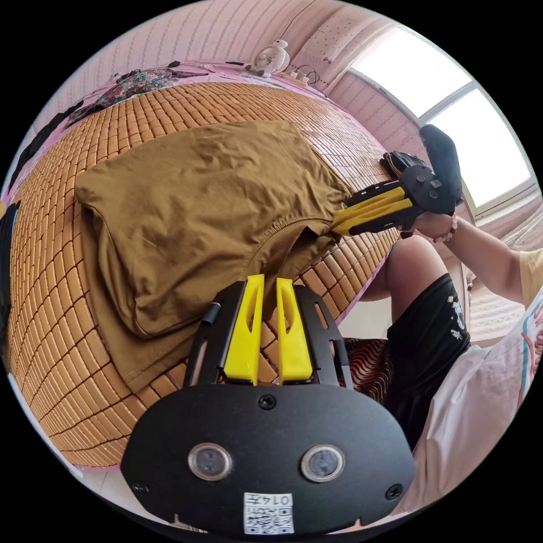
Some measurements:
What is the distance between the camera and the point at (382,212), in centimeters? I'd estimate 14.0 centimeters.
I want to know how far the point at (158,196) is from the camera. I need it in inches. 5.5 inches.
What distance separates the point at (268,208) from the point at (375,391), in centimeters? Best guess: 38.8 centimeters.
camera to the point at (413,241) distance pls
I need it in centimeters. Maybe 30.9 centimeters.
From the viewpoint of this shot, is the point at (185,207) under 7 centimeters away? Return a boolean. False
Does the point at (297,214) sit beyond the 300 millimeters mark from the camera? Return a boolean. False
